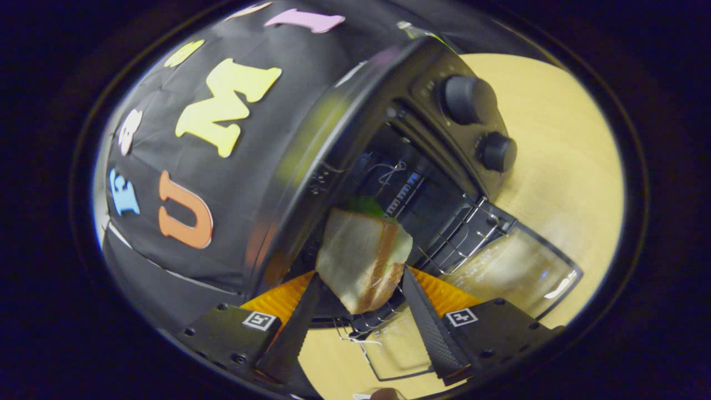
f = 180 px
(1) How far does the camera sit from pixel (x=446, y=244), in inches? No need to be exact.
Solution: 7 inches
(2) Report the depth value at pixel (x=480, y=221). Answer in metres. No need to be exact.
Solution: 0.15 metres
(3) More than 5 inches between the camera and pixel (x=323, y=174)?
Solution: no
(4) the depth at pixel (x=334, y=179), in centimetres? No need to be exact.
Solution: 8 centimetres
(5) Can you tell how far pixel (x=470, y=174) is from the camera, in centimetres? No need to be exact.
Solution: 11 centimetres
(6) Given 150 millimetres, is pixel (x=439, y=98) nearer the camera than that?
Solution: yes
